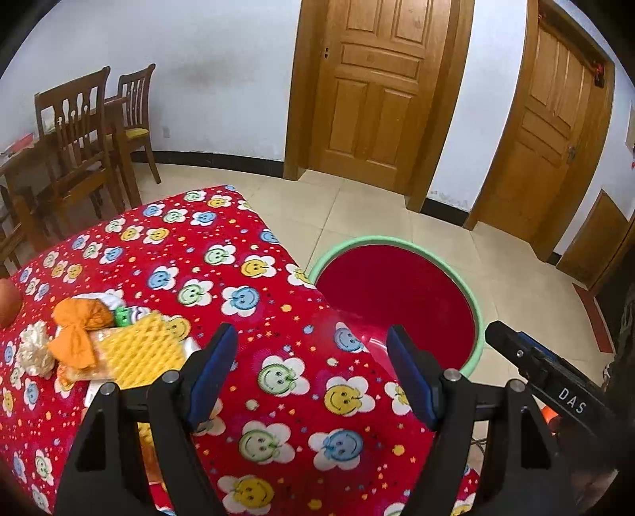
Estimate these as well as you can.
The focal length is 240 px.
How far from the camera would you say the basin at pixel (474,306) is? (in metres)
That's 0.278 metres.
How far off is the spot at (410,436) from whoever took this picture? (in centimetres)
It's roughly 14.3 centimetres from the lens.
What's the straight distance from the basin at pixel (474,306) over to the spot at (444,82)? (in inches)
It's about 57.2 inches.
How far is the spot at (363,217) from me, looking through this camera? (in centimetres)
About 141.0 centimetres from the camera.
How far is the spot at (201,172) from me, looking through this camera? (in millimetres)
Depth: 1645 millimetres.
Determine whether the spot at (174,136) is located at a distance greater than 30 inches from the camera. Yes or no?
yes
